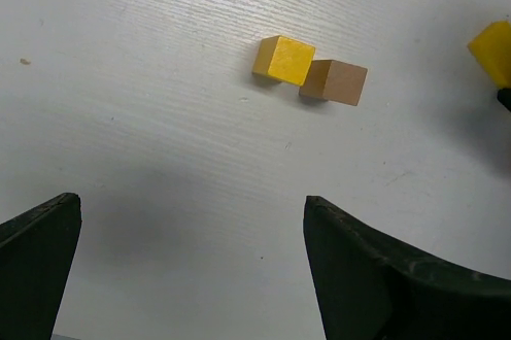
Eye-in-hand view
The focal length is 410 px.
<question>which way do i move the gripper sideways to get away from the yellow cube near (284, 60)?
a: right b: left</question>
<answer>b</answer>
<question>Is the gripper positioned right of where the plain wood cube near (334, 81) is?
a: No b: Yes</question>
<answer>a</answer>
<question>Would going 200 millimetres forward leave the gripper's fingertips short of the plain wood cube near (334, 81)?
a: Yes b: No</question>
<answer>b</answer>
